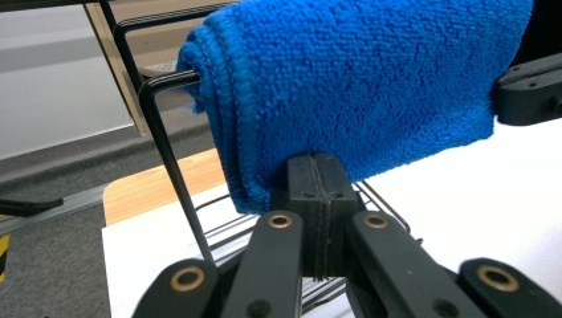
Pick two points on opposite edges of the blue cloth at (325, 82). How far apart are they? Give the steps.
Actual size ≈ 14.7 cm
Opposite edges: (209, 121), (530, 14)
Size in the image = √((530 − 209)² + (121 − 14)²) = 338 px
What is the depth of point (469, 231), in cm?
35.2
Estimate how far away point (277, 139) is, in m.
0.11
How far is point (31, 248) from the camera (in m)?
0.96
